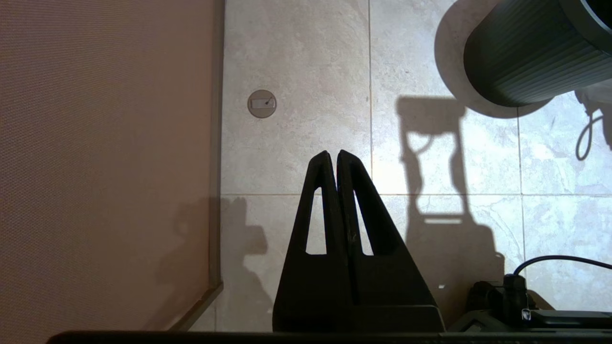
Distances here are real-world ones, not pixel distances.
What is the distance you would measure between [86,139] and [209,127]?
0.290 meters

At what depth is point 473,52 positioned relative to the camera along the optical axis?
597 millimetres

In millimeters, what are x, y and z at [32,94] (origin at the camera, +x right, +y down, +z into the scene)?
(-197, -59, 227)

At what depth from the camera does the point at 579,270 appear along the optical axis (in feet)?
1.978

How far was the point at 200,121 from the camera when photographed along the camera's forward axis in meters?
0.521

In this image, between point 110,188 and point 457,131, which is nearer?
point 110,188

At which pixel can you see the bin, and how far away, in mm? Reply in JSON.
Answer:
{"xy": [530, 52], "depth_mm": 451}

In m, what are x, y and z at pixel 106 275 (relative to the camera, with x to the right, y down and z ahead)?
(-0.196, 0.101, 0.310)

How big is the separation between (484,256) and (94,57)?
2.280ft

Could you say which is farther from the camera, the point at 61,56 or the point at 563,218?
the point at 563,218

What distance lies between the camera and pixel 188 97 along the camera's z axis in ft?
1.564

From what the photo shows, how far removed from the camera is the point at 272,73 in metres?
0.635

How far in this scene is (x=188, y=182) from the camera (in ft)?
1.586

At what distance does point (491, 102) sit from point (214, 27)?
1.881 feet

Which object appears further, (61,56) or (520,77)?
(520,77)

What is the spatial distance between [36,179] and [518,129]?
29.86 inches

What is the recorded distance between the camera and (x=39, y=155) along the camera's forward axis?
0.233 metres

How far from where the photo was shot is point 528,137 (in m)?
0.623
